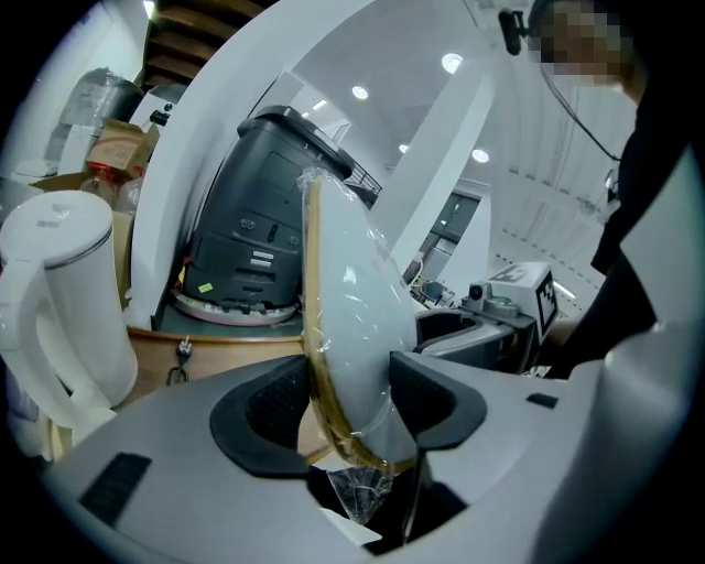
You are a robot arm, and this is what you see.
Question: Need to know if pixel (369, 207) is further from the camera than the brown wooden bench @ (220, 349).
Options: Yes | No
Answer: Yes

